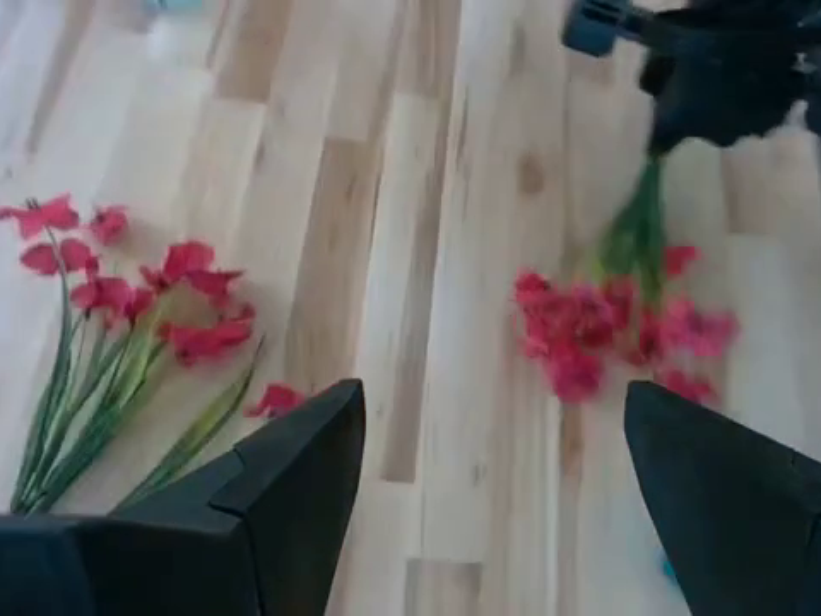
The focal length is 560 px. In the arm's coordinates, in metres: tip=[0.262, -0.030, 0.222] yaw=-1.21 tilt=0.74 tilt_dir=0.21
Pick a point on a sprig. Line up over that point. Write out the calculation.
Sprig: pixel (125, 325)
Going straight down, the gripper lands at: (416, 493)
Offset right in the picture ≈ -0.163 m
Offset up in the picture ≈ 0.083 m
Picture right, in the arm's axes = (cos(yaw), sin(yaw)) = (cos(-1.21), sin(-1.21)) = (0.353, -0.936)
Picture up, in the arm's axes = (-sin(yaw), cos(yaw)) = (0.936, 0.353)
Move = offset right × picture right + offset up × picture up = -0.163 × (0.353, -0.936) + 0.083 × (0.936, 0.353) = (0.020, 0.182) m
New position = tip + move = (0.262, -0.030) + (0.020, 0.182) = (0.282, 0.152) m
Length of the move = √(0.020² + 0.182²) = 0.183 m
Lined up before moving (within 0.02 m)? 0.183 ≥ 0.02, so no
